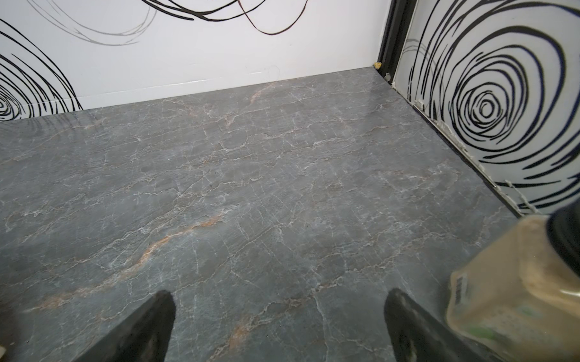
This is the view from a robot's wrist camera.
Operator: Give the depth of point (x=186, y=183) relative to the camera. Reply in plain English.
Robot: The picture puts point (x=186, y=183) at a depth of 25.3 centimetres.
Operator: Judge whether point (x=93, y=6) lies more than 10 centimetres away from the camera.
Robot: yep
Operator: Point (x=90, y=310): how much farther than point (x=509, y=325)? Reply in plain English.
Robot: Along the optical axis, point (x=90, y=310) is offset behind point (x=509, y=325) by 5.3 centimetres.
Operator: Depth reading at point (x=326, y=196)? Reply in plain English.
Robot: The depth of point (x=326, y=196) is 23.2 centimetres.
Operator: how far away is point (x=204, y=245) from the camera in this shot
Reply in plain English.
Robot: The range from the camera to point (x=204, y=245) is 20.3 centimetres.
